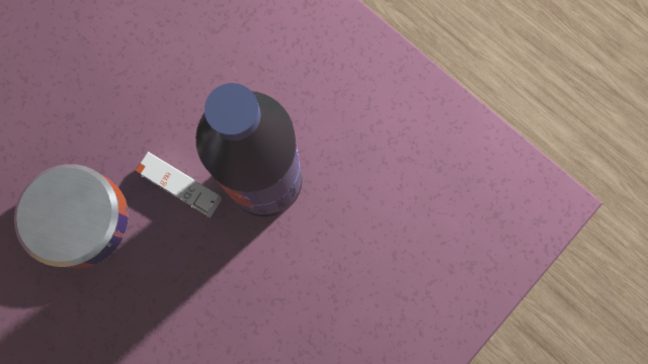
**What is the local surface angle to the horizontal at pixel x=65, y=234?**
0°

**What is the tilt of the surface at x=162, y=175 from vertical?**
90°

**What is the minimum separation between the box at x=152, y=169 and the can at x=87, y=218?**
2 cm

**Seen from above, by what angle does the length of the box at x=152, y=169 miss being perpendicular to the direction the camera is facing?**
31°

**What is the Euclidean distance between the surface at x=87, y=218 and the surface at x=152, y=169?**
7 cm

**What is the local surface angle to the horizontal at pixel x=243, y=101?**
0°

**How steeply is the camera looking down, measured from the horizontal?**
79°

